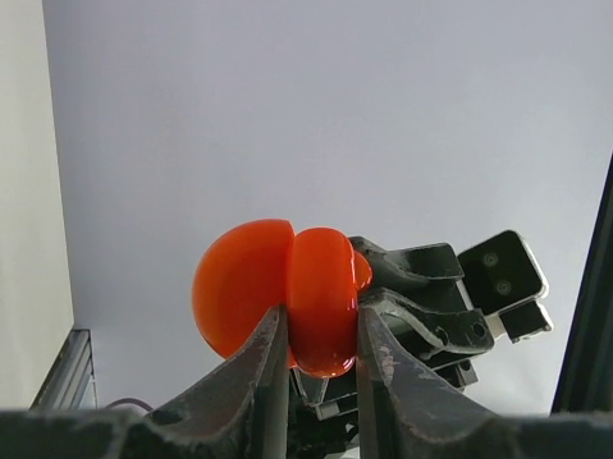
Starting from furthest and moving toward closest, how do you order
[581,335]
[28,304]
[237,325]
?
1. [581,335]
2. [28,304]
3. [237,325]

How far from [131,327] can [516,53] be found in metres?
0.753

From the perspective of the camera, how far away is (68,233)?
73.1cm

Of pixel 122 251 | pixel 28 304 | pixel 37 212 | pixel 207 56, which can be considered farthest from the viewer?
pixel 122 251

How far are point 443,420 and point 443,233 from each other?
817 mm

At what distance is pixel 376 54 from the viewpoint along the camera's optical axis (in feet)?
2.458

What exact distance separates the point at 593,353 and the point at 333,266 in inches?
112.41

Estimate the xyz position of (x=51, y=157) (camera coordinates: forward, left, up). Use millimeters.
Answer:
(617, 307, 86)

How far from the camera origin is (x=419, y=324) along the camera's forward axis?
0.199 m

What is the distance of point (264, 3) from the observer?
70.1 cm

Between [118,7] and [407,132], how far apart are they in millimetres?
445

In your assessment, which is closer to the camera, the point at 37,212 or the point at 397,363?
the point at 397,363

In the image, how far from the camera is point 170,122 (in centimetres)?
71.9

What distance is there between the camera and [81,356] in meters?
0.719

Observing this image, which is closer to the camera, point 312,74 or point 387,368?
point 387,368

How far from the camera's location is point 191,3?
683 millimetres

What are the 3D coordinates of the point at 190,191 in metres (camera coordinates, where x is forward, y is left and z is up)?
(0.751, 0.172, 0.056)

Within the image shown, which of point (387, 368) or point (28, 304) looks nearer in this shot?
point (387, 368)

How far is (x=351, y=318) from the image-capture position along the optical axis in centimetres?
13.2

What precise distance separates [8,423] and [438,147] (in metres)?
0.824

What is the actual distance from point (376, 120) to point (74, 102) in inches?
16.90

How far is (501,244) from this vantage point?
28.5cm

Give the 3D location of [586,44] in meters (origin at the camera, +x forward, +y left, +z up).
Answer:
(0.811, -0.465, 0.308)
